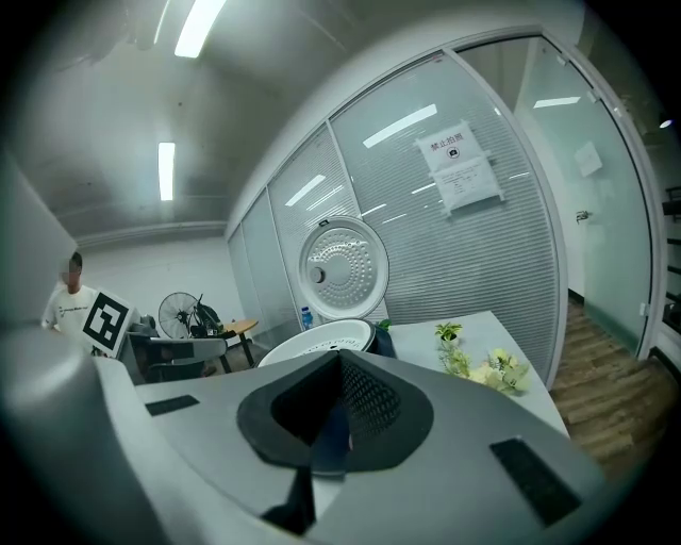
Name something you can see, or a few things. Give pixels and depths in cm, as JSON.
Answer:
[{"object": "tray", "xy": [318, 342], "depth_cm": 36.5}]

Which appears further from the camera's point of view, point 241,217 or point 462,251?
point 241,217

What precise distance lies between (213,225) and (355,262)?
3.62 m

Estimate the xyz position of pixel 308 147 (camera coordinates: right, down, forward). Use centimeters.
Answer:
(-28.1, -116.5, 125.8)

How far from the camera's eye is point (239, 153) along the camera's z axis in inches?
79.51

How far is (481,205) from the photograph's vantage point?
626 millimetres

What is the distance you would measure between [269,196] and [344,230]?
5.913ft

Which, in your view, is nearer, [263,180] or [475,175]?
[475,175]

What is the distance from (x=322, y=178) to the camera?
121.3 centimetres

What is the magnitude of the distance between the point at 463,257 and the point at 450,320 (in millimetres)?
380

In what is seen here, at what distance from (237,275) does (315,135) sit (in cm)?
284.1

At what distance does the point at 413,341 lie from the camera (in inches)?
22.04

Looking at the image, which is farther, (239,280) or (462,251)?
(239,280)

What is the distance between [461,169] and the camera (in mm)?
629

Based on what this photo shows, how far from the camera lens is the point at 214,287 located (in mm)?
2761

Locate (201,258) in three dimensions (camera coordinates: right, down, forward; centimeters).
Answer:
(-279.0, -29.2, 268.8)

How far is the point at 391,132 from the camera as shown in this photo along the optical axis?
2.649 feet

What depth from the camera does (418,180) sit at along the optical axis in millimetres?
794
